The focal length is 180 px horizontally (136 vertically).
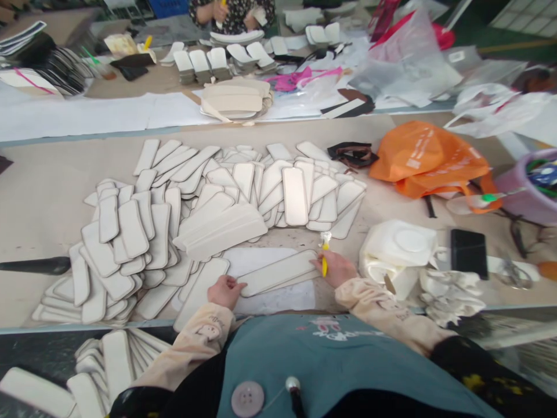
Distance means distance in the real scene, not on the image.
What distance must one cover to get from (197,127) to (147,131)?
0.739 feet

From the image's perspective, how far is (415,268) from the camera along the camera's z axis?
52.2 centimetres

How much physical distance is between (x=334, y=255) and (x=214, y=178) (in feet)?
1.471

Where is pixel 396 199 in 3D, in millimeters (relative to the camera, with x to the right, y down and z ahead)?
(376, -40, 624)

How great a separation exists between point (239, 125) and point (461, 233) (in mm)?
946

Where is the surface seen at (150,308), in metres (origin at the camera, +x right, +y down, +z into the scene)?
(-0.343, 0.352, 0.435)

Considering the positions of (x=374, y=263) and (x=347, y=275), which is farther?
(x=374, y=263)

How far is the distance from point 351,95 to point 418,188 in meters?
0.674

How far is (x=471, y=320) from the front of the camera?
0.756 meters

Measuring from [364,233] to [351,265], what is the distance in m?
0.171

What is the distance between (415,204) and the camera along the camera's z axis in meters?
0.621

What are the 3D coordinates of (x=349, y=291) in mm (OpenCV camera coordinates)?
(145, 227, 378)

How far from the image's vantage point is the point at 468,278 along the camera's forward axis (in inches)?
20.12

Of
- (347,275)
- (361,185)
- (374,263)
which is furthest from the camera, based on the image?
(361,185)

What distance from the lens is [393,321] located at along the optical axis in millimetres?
309

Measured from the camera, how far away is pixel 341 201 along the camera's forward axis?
0.590 m

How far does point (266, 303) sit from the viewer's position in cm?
46.1

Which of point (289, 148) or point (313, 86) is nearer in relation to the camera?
point (289, 148)

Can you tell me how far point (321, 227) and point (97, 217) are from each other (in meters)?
0.716

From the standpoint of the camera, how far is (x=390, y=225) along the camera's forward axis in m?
0.474

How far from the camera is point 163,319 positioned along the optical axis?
0.428 meters

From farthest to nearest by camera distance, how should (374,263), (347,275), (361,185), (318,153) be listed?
(318,153)
(361,185)
(374,263)
(347,275)

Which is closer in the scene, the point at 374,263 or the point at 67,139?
the point at 374,263
